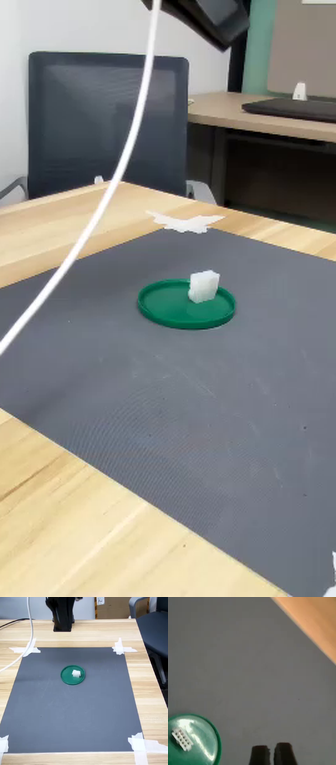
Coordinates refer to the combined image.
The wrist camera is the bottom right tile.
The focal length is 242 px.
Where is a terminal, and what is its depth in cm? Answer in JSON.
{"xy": [182, 739], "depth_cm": 29.5}
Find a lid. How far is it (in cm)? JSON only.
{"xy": [204, 751], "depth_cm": 30.3}
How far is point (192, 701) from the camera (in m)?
0.31
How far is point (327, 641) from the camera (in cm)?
42.5
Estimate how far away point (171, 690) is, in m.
0.30
